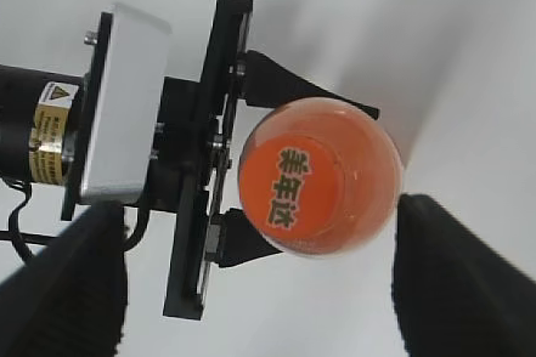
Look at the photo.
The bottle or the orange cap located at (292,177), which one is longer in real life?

The bottle

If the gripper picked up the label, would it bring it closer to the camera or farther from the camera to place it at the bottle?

Closer

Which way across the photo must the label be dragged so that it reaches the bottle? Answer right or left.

Right

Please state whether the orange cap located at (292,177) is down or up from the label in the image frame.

Down

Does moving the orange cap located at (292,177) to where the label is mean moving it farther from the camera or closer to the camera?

Farther

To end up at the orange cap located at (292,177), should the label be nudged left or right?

Right

